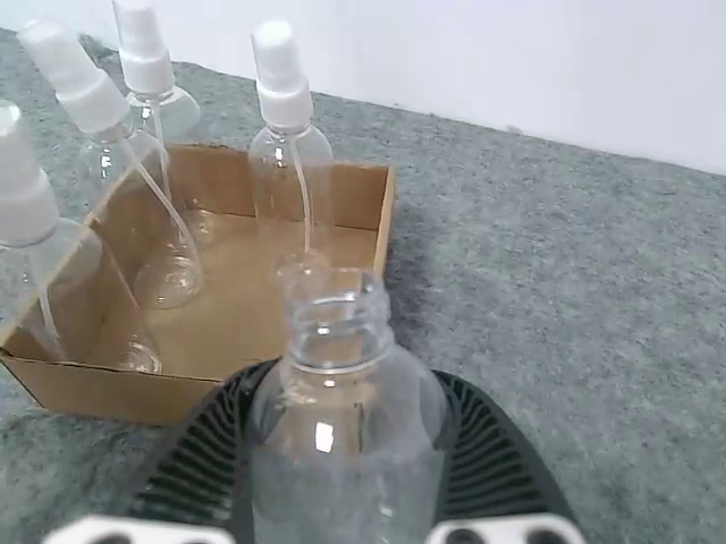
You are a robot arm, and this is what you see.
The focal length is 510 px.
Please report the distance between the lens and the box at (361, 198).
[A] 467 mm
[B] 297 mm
B
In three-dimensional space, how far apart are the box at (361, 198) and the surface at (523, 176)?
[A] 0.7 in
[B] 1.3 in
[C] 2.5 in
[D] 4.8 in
D
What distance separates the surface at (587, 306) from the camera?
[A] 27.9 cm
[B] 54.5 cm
A
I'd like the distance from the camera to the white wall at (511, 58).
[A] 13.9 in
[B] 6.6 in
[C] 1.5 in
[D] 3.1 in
A
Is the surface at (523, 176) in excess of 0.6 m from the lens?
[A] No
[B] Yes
A
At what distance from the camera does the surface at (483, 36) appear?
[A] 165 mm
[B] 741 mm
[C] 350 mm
C
